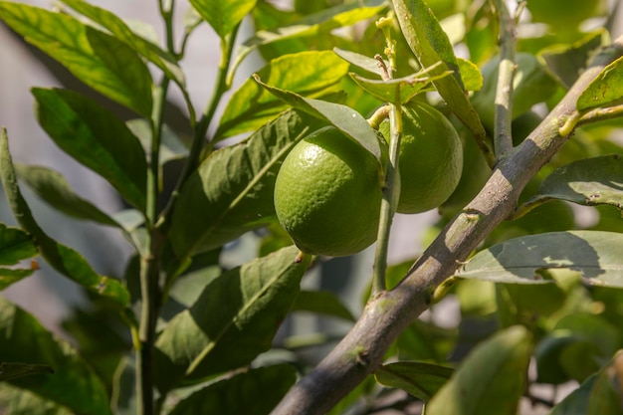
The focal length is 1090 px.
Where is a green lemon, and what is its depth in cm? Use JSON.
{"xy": [328, 194], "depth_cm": 45.7}
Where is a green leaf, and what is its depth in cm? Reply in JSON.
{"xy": [230, 319], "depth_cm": 56.4}
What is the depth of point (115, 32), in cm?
57.0
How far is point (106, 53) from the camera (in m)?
0.587
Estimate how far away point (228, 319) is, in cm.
56.4
